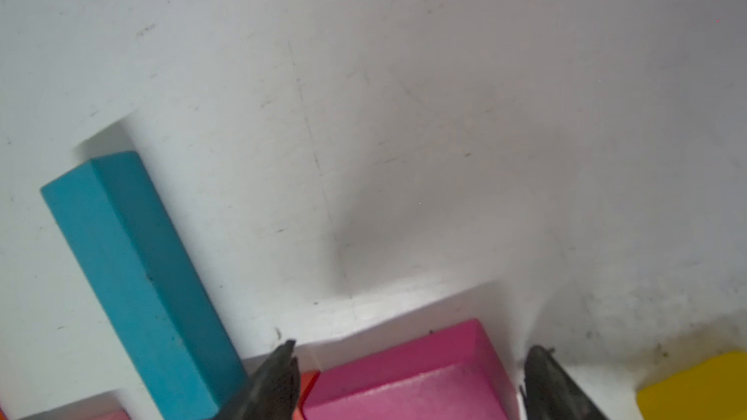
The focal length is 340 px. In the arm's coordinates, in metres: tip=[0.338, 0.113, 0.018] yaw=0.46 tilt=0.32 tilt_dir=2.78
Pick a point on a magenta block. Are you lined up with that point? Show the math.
Magenta block: at (408, 405)
Where the gripper would land: (400, 364)
Offset right in the image ≈ 0.003 m
Offset up in the image ≈ -0.009 m
Image right, in the arm's axes = (cos(yaw), sin(yaw)) = (cos(0.46), sin(0.46)) = (0.896, 0.444)
Image up, in the arm's axes = (-sin(yaw), cos(yaw)) = (-0.444, 0.896)
Move = offset right × image right + offset up × image up = 0.003 × (0.896, 0.444) + (-0.009) × (-0.444, 0.896) = (0.007, -0.007) m
New position = tip + move = (0.338, 0.113) + (0.007, -0.007) = (0.345, 0.106) m
Length of the move = √(0.007² + (-0.007)²) = 0.010 m
Lined up (within 0.02 m)? 0.010 < 0.02, so yes
